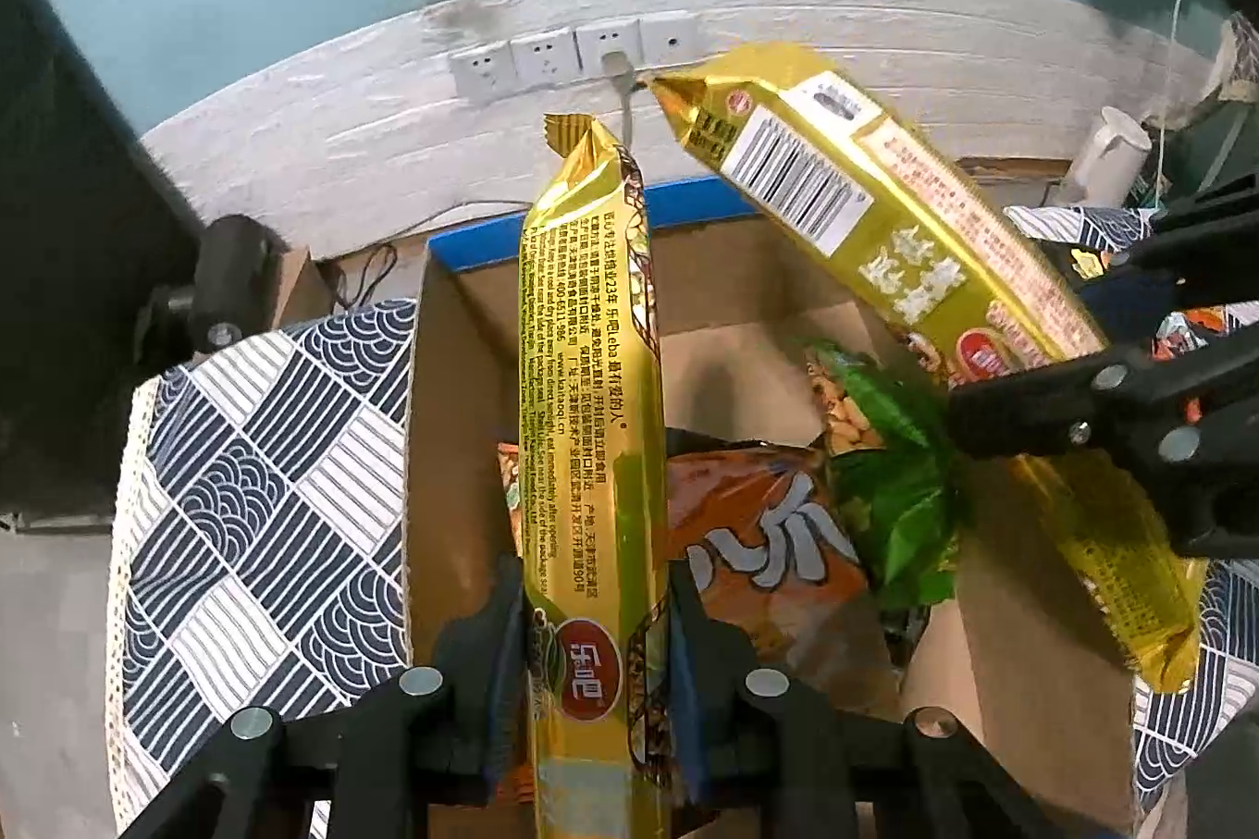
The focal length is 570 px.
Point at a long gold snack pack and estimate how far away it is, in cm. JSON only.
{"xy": [593, 378], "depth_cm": 10.9}
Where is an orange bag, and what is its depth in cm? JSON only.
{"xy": [759, 545], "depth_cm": 19.6}
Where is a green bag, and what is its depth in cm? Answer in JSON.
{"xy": [898, 480], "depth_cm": 20.4}
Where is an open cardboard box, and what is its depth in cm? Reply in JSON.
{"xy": [445, 471], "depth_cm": 21.8}
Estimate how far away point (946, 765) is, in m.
0.055
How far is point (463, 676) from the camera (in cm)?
8.2
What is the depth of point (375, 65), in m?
0.611
